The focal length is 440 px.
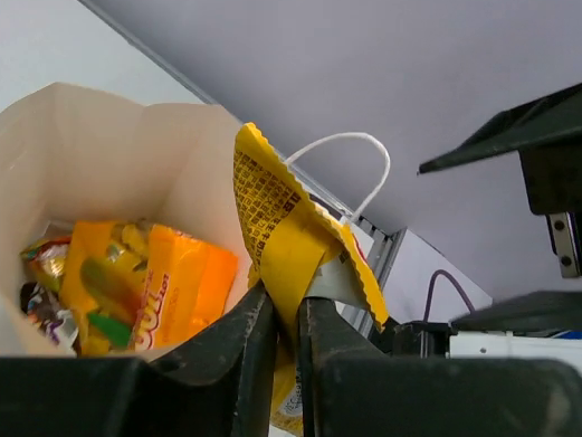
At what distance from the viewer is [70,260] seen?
1.339 ft

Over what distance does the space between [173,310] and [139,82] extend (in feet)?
1.45

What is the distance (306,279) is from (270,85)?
62.9 cm

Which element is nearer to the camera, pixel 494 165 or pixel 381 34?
pixel 381 34

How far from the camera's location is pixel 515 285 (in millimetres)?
779

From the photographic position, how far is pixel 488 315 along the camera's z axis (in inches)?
7.72

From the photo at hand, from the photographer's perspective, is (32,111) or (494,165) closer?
(32,111)

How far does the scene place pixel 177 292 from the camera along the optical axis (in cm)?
35.4

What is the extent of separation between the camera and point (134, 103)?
12.22 inches

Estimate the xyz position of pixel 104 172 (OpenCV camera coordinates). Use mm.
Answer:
(-161, -39, 386)

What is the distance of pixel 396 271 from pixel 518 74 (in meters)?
0.34

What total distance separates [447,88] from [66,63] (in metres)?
0.53

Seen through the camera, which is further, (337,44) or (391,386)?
(337,44)

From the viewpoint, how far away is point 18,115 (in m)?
0.28

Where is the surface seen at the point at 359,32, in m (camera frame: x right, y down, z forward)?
(0.093, -0.251, 0.602)

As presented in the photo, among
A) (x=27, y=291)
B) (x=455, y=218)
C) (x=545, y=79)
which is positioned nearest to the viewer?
(x=27, y=291)

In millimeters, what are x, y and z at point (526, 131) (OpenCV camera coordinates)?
(102, -38, 187)

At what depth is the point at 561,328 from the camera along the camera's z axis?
7.26 inches

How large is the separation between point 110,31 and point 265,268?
0.69 m

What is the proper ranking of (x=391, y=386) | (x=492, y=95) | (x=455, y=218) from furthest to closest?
(x=455, y=218) > (x=492, y=95) > (x=391, y=386)

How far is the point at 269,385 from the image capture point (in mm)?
118

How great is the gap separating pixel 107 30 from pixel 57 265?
0.44m

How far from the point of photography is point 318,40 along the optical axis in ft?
2.07
